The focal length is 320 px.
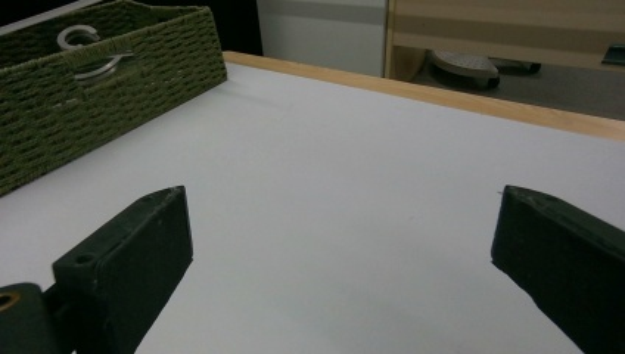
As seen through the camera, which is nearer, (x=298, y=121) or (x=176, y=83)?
(x=298, y=121)

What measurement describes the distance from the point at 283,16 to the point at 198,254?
5.189 feet

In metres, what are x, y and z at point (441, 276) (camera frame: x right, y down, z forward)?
(0.101, 0.077, 0.248)

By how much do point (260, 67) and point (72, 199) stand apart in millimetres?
399

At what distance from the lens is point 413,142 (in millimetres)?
384

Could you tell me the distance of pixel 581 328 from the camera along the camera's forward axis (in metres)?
0.070

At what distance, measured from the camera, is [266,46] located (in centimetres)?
175.0

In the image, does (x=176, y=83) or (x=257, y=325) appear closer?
(x=257, y=325)

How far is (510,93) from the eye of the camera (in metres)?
1.595

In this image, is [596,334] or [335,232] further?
[335,232]

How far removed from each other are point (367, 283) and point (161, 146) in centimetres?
32.3

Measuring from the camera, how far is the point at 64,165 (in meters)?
0.406

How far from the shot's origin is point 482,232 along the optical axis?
27.7 centimetres

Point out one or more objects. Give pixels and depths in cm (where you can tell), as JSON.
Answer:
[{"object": "hanger hook", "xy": [77, 33]}, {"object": "basket", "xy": [90, 111], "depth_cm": 41.3}]

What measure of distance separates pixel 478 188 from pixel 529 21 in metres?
1.198

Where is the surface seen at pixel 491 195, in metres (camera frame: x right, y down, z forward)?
(0.175, 0.017, 0.309)

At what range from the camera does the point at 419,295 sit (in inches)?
9.34

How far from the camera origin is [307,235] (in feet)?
0.952
